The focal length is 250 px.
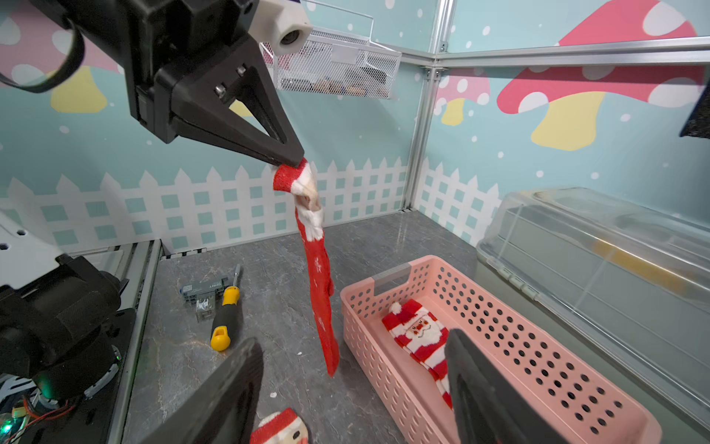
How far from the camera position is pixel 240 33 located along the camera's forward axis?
15.3 cm

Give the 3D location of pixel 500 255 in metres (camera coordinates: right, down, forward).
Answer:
(0.251, 0.062, 0.411)

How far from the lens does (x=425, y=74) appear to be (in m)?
0.74

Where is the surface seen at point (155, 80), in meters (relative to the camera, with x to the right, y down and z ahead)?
(-0.099, -0.064, 0.126)

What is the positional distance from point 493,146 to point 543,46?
203mm

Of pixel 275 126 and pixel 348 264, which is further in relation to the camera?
pixel 348 264

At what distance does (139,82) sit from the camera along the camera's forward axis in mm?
139

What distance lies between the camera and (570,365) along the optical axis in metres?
0.31

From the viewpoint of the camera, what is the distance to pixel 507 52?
53.9cm

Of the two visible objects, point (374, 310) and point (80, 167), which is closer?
point (374, 310)

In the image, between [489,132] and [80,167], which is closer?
[80,167]

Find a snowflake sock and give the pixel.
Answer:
(318, 276)

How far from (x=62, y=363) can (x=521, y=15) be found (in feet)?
3.00

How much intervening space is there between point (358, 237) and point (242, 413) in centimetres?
57.7

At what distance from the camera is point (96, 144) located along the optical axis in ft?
1.48

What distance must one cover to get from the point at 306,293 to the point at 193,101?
1.273 ft

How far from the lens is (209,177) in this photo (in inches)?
22.22

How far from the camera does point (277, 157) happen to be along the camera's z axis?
0.17 m
